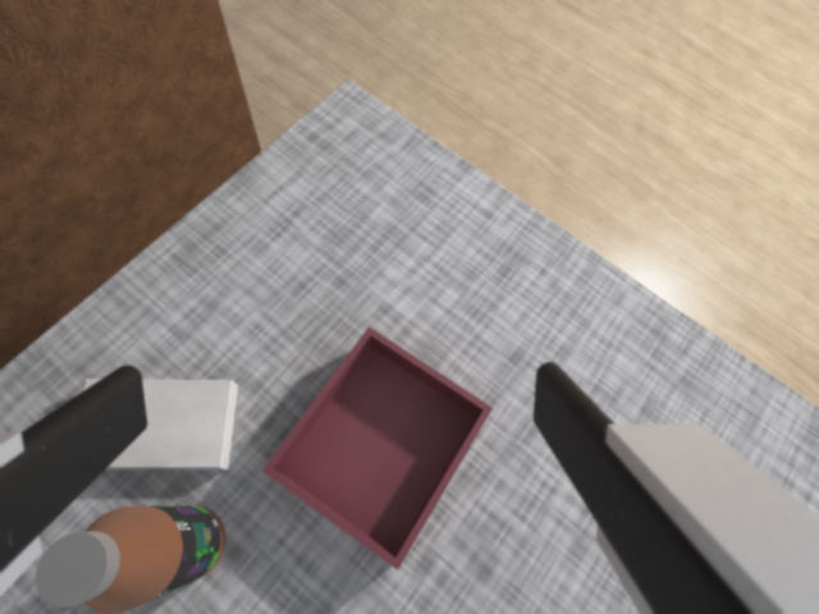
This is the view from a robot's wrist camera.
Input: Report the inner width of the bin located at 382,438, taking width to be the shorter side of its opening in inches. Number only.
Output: 4
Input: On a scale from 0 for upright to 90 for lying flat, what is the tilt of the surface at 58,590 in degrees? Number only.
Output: 90
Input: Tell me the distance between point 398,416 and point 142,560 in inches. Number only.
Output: 8
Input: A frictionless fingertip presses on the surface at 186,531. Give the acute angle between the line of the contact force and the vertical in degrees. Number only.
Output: 90
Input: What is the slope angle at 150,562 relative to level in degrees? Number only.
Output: 68
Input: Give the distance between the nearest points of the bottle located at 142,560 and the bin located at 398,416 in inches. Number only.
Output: 2
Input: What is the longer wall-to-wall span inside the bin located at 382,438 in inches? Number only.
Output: 5
